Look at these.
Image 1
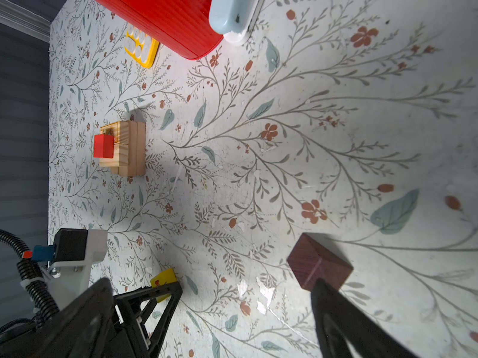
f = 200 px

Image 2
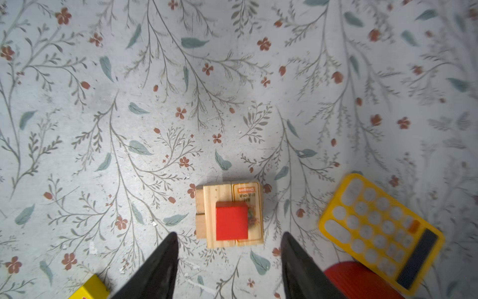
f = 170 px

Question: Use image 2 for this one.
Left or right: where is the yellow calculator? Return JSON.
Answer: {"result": "right"}

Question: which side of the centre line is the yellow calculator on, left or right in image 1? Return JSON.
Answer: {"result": "left"}

